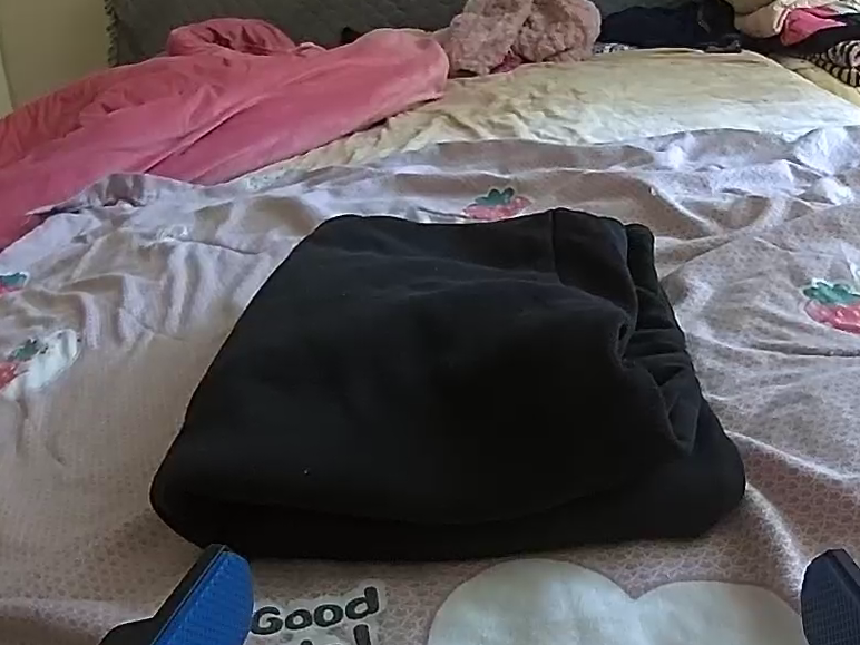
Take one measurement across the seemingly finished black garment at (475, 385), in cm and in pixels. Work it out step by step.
True size ≈ 18.8 cm
Opposite edges: (195, 394), (696, 378)
Apparent size = √((696 - 195)² + (394 - 378)²) = 501 px
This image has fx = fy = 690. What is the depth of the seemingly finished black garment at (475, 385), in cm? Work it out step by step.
Distance from the camera = focal length × true size / apparent size = 690 × 18.8 / 501 = 25.9 cm
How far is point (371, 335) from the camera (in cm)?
24.9
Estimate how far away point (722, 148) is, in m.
0.64
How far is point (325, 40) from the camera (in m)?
1.94
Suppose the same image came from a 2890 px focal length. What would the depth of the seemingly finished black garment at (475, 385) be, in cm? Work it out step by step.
Distance from the camera = focal length × true size / apparent size = 2890 × 18.8 / 501 = 108.4 cm
